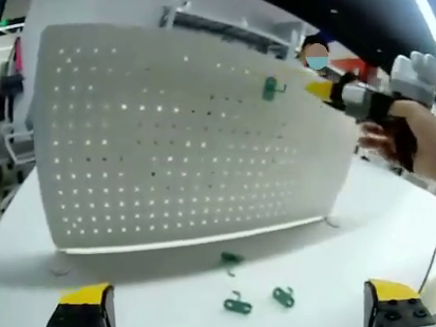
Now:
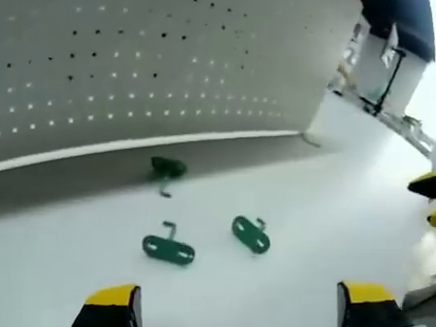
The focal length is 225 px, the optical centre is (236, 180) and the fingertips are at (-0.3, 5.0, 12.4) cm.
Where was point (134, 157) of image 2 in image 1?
[207, 251]
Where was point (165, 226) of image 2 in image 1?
[233, 294]
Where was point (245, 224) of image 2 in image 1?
[280, 291]
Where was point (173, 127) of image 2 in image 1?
[232, 227]
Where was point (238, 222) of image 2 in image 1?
[276, 290]
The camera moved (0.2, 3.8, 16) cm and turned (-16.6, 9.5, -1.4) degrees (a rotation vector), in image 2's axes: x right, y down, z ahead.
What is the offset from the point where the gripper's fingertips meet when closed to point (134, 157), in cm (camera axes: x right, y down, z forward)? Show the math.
Match in image 1: (207, 251)
Lens distortion: too large to triangulate
Estimated depth: about 26.9 cm
Right of the camera: about -13.2 cm
Down from the camera: about -3.0 cm
From the fingertips = (right, down, depth) - fingertips = (-13.2, -3.0, 26.9) - (-0.3, 5.0, 12.4) = (-12.9, -8.0, 14.5) cm
Would the fingertips close on that exact spot? no
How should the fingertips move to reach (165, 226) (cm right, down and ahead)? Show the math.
Match in image 1: (233, 294)
Lens distortion: too large to triangulate
Estimated depth: about 20.5 cm
Right of the camera: about -6.9 cm
Down from the camera: about 4.4 cm
From the fingertips = (right, down, depth) - fingertips = (-6.9, 4.4, 20.5) - (-0.3, 5.0, 12.4) = (-6.6, -0.6, 8.1) cm
Would the fingertips close on that exact spot? no
